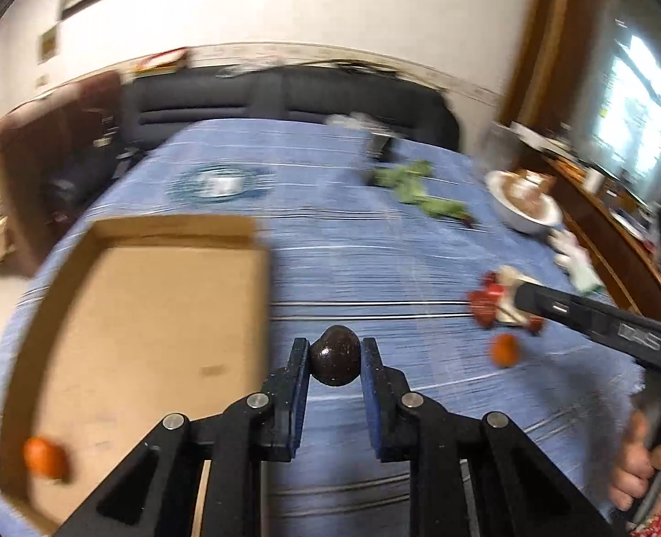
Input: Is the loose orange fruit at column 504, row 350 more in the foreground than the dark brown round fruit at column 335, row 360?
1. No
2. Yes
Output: 1
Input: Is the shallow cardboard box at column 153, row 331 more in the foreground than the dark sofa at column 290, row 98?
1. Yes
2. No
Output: 1
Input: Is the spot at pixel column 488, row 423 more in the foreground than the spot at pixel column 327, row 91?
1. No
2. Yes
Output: 2
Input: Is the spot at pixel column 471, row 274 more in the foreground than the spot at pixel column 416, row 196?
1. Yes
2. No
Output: 1
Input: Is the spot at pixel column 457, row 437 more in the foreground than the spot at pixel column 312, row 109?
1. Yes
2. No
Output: 1
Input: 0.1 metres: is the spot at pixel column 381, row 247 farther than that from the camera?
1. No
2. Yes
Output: 2
